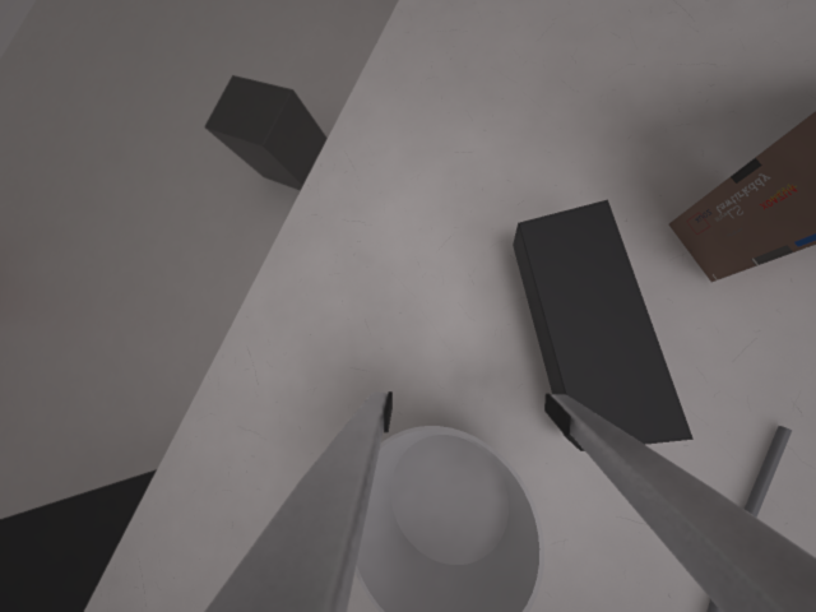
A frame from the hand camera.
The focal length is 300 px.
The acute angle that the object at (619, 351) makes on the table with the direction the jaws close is 80°.
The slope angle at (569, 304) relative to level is 0°.
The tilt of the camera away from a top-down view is 18°.
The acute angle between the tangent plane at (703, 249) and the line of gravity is 0°.
